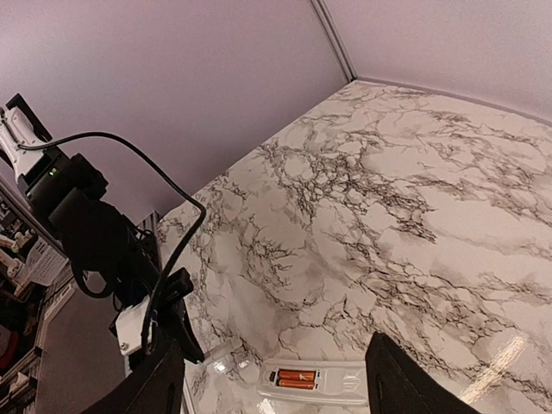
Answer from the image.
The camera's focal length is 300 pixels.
To bring the tool in line with the orange-red battery near (285, 374), nudge it right.
Only counting the approach direction, the orange-red battery near (285, 374) is forward of the fingertip plane by 11.7 centimeters.
The vertical component of the orange-red battery near (285, 374)'s offset from the gripper axis, in the wrist image, is 21.1 centimeters down.
